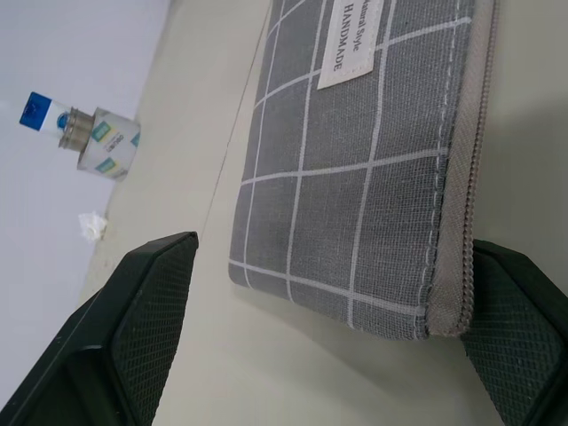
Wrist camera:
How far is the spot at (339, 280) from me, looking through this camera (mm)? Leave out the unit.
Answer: 105
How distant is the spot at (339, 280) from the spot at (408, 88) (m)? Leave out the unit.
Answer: 0.058
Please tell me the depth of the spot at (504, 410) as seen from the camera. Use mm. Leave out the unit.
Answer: 71
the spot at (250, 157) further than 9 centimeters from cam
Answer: yes
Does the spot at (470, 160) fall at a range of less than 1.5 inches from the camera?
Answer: no
